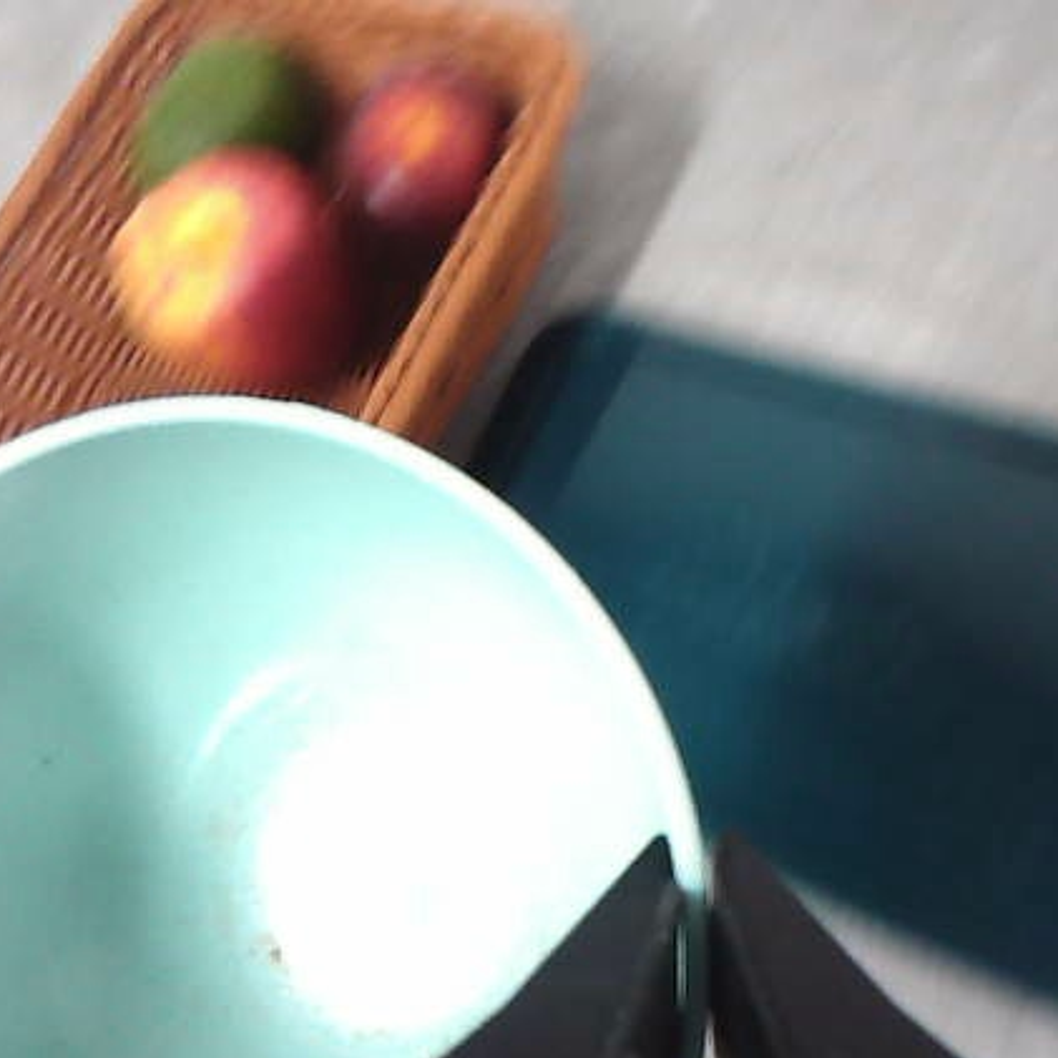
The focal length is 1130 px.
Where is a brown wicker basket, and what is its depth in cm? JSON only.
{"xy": [21, 350], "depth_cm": 41.3}
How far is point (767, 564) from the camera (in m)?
0.354
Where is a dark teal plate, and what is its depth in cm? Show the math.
Pixel: (991, 672)
Edge pixels: (803, 875), (956, 402)
Size in pixels = sqrt((956 - 803)**2 + (875 - 402)**2) = 497 px
Real size ~ 15.3 cm
Depth = focal length * real size / size in pixels = 1130 * 15.3 / 497 = 34.8 cm
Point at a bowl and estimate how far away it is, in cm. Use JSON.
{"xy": [265, 747], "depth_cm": 17.7}
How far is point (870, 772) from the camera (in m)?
0.325
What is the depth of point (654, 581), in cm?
36.2
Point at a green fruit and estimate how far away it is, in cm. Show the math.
Pixel: (237, 94)
Edge pixels: (142, 120), (312, 88)
Size in pixels = sqrt((312 - 142)**2 + (120 - 88)**2) = 173 px
Real size ~ 6.0 cm
Depth = focal length * real size / size in pixels = 1130 * 6.0 / 173 = 39.2 cm
